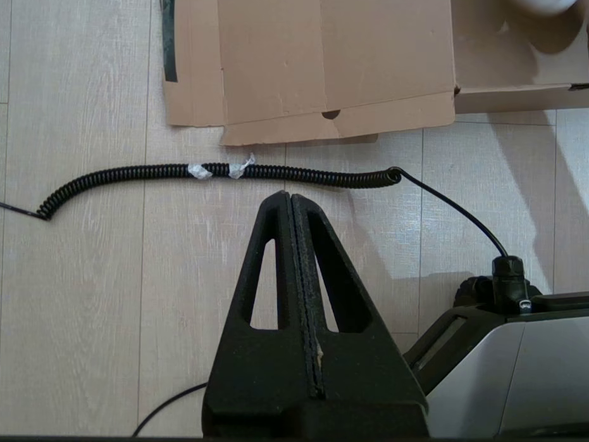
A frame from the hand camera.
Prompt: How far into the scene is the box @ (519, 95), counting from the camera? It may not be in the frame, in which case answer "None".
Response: about 55.3 cm

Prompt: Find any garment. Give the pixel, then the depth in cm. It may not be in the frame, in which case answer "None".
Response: None

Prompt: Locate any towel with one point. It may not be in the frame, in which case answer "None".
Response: None

